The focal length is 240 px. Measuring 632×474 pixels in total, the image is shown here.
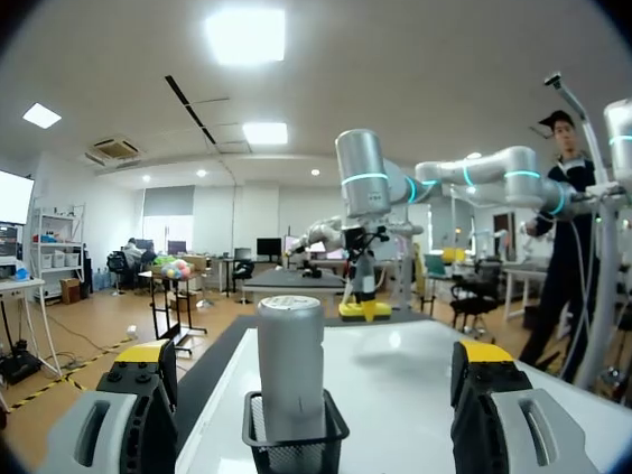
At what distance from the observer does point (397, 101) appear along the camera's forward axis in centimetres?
225.9

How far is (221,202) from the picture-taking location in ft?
15.772

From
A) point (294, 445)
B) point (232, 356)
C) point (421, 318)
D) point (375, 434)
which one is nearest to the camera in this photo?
point (294, 445)

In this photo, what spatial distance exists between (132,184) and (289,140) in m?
3.907

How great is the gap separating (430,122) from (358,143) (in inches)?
113.47

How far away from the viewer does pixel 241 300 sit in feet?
13.633

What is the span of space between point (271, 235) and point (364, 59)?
12.528 ft

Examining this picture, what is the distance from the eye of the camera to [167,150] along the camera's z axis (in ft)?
10.695

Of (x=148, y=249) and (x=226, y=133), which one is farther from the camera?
(x=148, y=249)

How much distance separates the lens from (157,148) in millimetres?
3096

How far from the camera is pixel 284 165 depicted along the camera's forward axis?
4.275 metres

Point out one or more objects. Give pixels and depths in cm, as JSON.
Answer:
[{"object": "probe", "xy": [291, 370], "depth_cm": 14.1}]

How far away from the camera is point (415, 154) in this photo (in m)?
3.689

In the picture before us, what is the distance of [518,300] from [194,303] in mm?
5726

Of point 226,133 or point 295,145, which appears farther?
point 295,145

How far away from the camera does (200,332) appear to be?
7.823 feet

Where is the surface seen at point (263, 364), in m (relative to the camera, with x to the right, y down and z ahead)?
(-0.037, 0.089, 0.146)

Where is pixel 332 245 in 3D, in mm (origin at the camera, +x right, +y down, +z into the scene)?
(117, 65, 1715)
